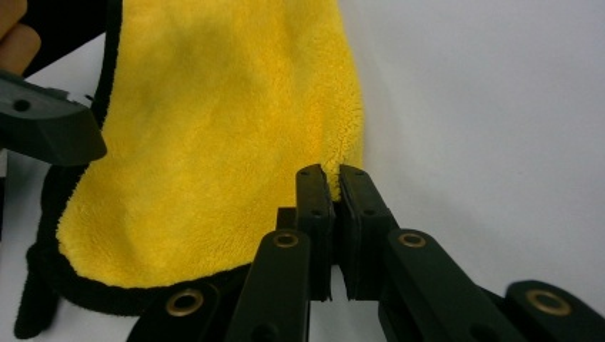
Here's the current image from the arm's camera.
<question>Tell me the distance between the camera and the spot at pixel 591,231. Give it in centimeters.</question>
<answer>9.8 centimetres.</answer>
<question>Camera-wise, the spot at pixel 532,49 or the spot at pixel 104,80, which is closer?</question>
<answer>The spot at pixel 532,49.</answer>
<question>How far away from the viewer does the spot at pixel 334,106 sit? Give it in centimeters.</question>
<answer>11.4 centimetres.</answer>
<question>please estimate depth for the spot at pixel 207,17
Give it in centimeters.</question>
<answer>19.0 centimetres.</answer>
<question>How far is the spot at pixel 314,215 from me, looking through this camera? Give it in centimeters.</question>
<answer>7.3 centimetres.</answer>
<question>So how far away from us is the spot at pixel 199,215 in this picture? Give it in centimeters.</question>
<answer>11.6 centimetres.</answer>
